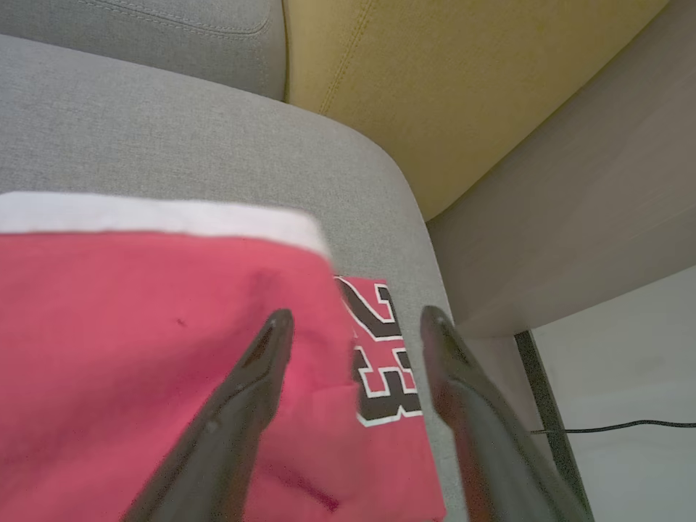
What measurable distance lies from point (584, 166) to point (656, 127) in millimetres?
79

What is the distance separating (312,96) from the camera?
420mm

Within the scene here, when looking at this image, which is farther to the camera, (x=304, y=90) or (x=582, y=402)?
(x=582, y=402)

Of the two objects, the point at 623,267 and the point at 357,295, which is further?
the point at 623,267

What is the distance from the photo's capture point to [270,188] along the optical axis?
268 millimetres

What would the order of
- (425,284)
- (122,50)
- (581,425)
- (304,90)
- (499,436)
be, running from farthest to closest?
1. (581,425)
2. (304,90)
3. (122,50)
4. (425,284)
5. (499,436)

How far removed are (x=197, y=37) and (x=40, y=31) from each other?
0.442ft

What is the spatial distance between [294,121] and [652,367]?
0.694 meters

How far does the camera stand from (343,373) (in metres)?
0.179

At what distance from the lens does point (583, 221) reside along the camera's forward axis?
44.7cm

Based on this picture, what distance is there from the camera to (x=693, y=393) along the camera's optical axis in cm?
52.5

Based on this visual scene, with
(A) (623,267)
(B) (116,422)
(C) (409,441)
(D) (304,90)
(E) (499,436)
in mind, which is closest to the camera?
(E) (499,436)

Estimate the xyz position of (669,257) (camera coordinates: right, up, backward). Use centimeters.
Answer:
(44.7, 0.5, -48.1)

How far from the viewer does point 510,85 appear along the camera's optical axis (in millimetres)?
392

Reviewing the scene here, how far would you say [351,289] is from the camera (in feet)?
0.780

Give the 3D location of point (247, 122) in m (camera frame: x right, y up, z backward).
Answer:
(-0.081, 0.112, -0.299)

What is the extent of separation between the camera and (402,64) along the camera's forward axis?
14.13 inches

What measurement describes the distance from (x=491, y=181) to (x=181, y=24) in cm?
44.6

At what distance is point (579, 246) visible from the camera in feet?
1.490

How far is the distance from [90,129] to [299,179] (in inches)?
5.45

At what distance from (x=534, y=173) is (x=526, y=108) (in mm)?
104

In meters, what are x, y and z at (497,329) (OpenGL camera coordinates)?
(0.307, -0.141, -0.721)

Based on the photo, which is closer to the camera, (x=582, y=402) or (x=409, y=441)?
(x=409, y=441)
